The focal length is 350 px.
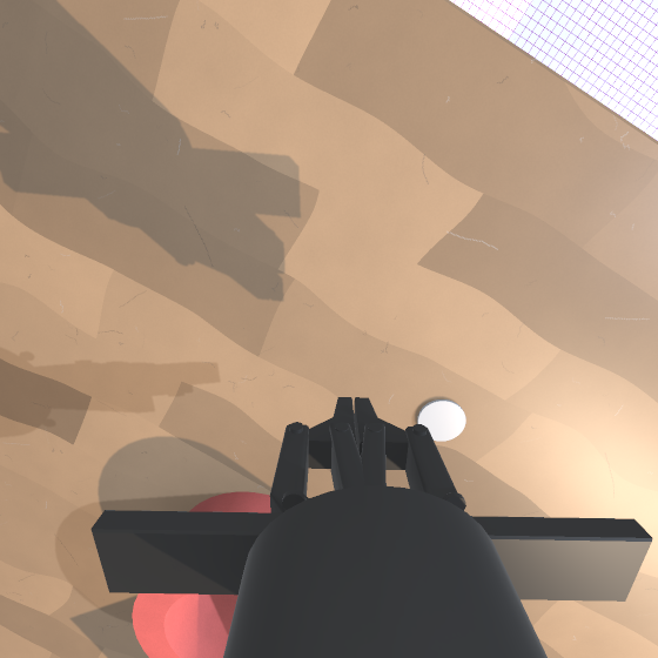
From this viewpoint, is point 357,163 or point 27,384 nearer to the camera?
point 357,163

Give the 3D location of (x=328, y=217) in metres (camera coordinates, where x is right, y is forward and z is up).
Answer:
(0.000, 0.166, 0.053)

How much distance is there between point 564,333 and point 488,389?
0.149 ft

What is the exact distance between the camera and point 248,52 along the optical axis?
0.487ft

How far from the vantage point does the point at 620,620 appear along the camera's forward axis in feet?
0.734

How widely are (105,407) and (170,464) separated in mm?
53

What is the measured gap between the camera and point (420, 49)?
0.142m

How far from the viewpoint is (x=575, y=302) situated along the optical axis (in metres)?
0.167

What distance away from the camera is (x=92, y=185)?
17.2 centimetres

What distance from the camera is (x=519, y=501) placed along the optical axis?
8.01 inches

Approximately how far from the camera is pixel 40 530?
0.250 m

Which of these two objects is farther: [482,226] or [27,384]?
[27,384]

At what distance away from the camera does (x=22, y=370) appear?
8.24 inches

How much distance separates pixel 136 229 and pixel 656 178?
0.778 ft

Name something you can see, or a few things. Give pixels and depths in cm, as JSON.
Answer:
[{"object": "coin", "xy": [442, 420], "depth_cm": 19.0}]

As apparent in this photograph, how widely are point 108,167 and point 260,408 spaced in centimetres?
14.4

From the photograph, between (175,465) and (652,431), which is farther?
(175,465)

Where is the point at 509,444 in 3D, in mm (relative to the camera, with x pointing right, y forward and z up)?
(99, 193, -64)
